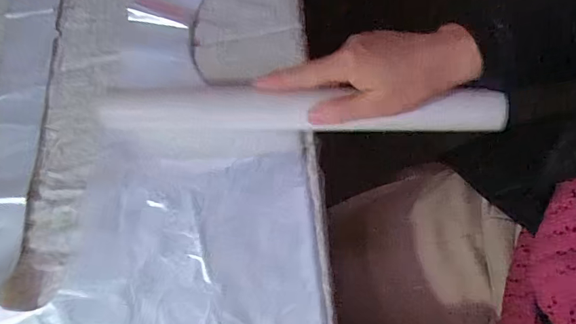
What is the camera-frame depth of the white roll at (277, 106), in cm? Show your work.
Opposite edges: (97, 106), (509, 112)
Real span parallel to the image plane ≈ 36.7 cm
Apparent span = sqrt((509 - 97)^2 + (112 - 106)^2) = 412 px
Focal length ≈ 420 px
Depth = focal length * real span / apparent span = 420 * 36.7 / 412 = 37.4 cm
